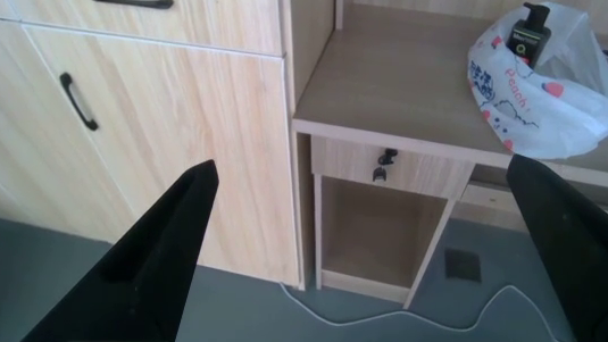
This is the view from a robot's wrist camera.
Operator: In this picture, how far from the camera is the shopping bag at (554, 94)? A rough figure will do. Spell it out.
Robot: twenty inches
Operator: In this picture, how far from the camera is the black bottle at (527, 38)? A rough figure will do. Spell it out.
Robot: twenty-four inches
Operator: In this picture, how far from the camera is the spot at pixel (274, 242)? A rough figure will do. Spell it out.
Robot: thirty-six inches
